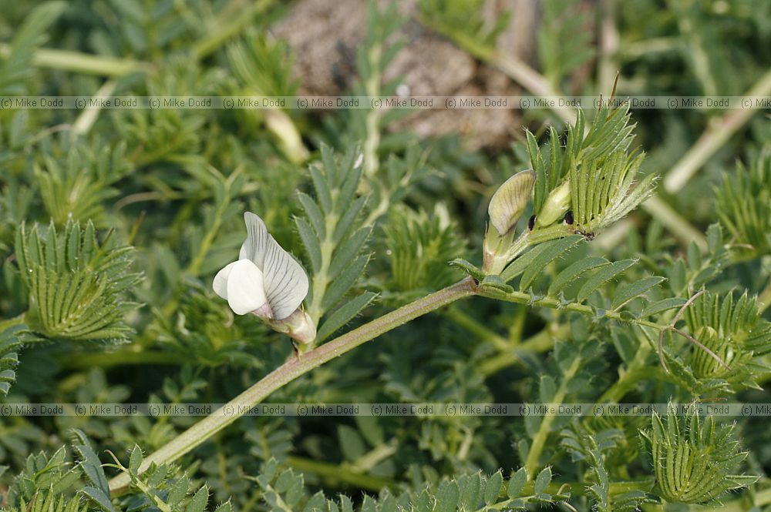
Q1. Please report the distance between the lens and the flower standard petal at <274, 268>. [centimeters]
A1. About 22.0cm.

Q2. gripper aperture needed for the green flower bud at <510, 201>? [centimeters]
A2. Maybe 0.6cm.

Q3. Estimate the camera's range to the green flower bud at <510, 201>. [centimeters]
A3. Its depth is about 21.6cm.

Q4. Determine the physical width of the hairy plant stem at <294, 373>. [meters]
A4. Around 0.003m, I'd say.

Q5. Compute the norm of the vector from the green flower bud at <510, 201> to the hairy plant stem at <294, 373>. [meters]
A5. I get 0.049m.

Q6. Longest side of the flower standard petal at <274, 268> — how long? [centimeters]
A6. 1.9cm or so.

